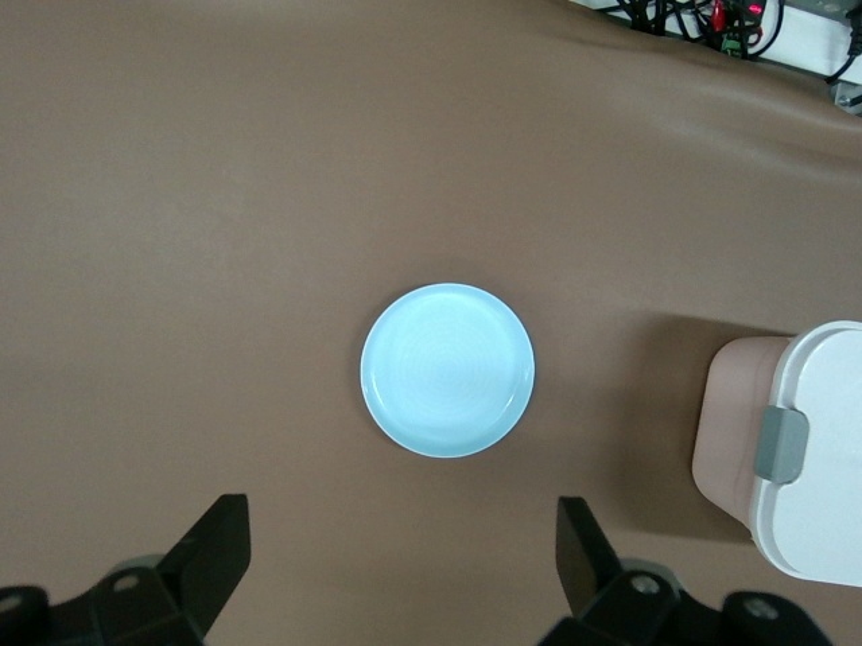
Where should a text box go to avoid covering the box seen at (808,458), left or right? Return JSON.

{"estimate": "left"}

If you pull the box seen at (808,458) toward the centre of the photo, on which side of it are you, right or left? Return JSON.

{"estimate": "left"}

